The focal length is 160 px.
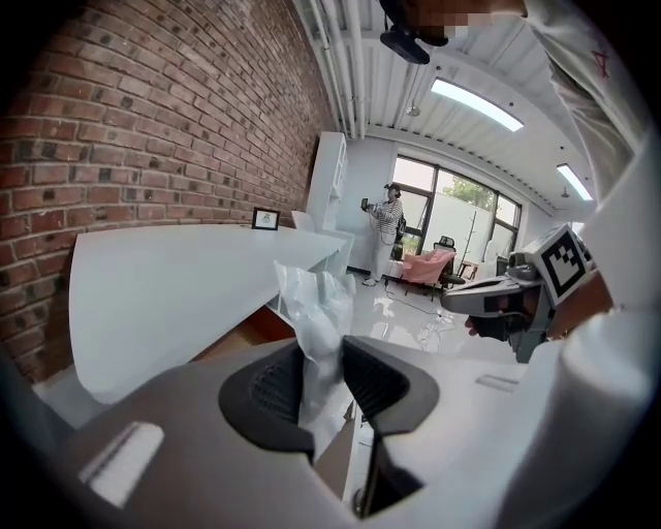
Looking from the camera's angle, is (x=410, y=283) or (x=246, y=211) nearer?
(x=246, y=211)

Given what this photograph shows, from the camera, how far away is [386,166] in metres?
2.619

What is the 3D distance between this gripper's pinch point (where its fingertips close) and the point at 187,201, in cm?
78.0

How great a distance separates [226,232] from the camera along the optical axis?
554 mm

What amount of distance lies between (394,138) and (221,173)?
3148mm

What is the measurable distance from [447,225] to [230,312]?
396.6cm

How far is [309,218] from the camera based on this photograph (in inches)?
64.02

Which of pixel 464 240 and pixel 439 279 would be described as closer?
pixel 439 279

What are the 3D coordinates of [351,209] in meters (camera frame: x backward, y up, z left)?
(-2.866, 1.026, -0.440)

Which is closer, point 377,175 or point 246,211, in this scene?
point 246,211

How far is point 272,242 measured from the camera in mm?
599

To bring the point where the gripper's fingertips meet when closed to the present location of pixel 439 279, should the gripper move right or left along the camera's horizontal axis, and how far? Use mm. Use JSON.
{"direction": "right", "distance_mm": 1959}

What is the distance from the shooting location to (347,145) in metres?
2.616

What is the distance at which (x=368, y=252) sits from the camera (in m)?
3.007

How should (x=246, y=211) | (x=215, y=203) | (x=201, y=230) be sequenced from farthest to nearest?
1. (x=246, y=211)
2. (x=215, y=203)
3. (x=201, y=230)

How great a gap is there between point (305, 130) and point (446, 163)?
3064mm

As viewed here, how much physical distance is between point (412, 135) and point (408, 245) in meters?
2.233

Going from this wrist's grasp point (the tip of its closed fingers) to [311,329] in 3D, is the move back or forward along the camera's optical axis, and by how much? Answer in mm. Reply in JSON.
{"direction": "back", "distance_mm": 33}

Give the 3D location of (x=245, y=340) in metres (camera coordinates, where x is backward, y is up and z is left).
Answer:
(-0.347, -0.195, 0.210)

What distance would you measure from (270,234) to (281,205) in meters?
0.702

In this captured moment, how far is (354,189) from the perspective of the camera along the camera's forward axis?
9.138ft

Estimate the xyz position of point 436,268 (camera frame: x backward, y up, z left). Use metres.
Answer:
(-2.253, -0.079, -1.748)

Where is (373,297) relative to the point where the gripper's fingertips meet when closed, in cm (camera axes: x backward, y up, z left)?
(-203.2, -42.5, -62.5)

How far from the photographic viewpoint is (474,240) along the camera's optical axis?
2.862 m

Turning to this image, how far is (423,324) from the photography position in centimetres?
164.3

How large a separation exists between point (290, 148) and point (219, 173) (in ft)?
2.599

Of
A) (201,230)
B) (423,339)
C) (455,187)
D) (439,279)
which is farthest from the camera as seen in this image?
(455,187)
